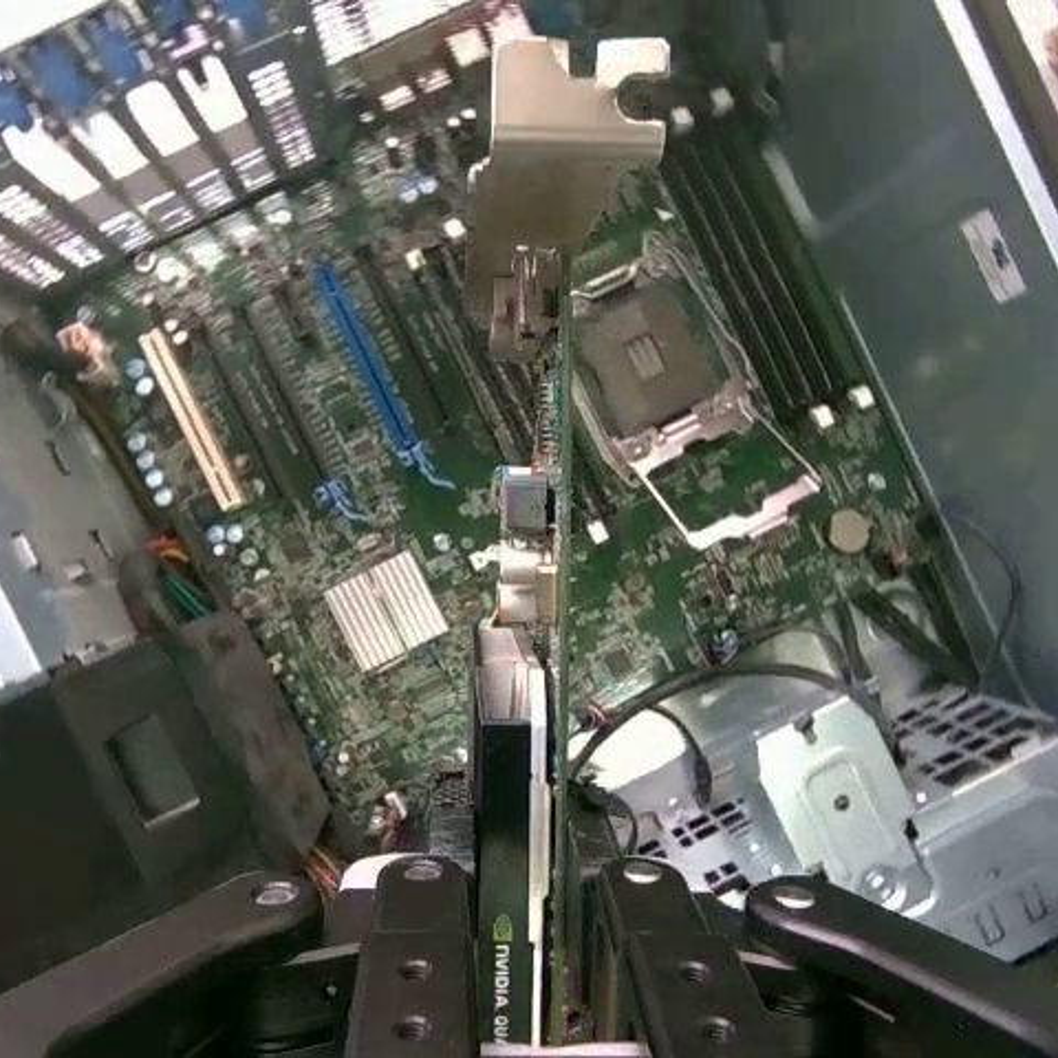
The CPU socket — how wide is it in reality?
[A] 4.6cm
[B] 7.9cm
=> B
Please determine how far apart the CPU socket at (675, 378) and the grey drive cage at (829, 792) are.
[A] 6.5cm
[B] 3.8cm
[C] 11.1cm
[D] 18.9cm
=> D
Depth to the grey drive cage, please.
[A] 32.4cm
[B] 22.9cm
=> A
